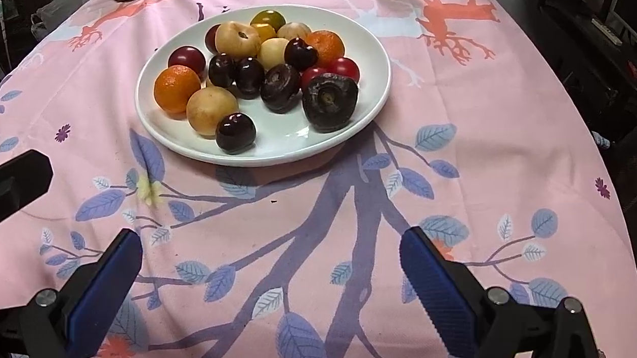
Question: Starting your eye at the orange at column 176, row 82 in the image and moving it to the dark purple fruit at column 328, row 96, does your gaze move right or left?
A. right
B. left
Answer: A

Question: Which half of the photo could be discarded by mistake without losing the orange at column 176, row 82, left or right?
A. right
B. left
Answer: A

